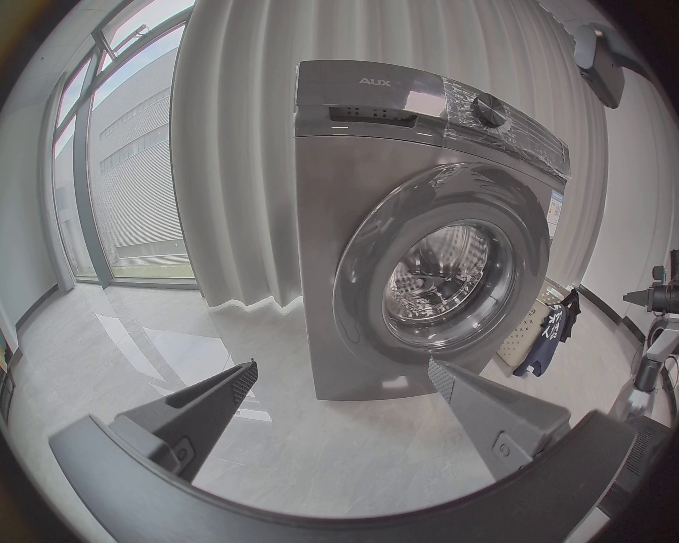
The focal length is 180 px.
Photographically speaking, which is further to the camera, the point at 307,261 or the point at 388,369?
the point at 388,369

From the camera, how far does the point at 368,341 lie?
1.198 ft

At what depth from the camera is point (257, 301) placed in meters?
0.982

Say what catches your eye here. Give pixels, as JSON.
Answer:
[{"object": "machine", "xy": [425, 234]}, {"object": "large window", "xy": [120, 156]}]

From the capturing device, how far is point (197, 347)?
70.6 cm

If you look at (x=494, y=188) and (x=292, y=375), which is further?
(x=292, y=375)

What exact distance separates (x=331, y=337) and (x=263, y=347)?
0.526 meters

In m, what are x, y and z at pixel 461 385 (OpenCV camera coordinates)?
(0.054, 0.051, 0.064)

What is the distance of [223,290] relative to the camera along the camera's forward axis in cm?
95.3

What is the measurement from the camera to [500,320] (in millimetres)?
345

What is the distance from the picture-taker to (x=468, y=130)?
0.197 metres

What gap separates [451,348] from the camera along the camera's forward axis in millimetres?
398

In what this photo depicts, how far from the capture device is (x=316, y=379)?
48.0 cm

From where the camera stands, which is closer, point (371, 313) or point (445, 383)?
point (445, 383)

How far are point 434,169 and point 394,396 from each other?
66.1 cm

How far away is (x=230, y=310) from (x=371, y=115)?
1.113 metres

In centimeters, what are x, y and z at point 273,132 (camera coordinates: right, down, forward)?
(-26.4, -55.8, 60.6)

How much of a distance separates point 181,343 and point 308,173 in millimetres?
1011
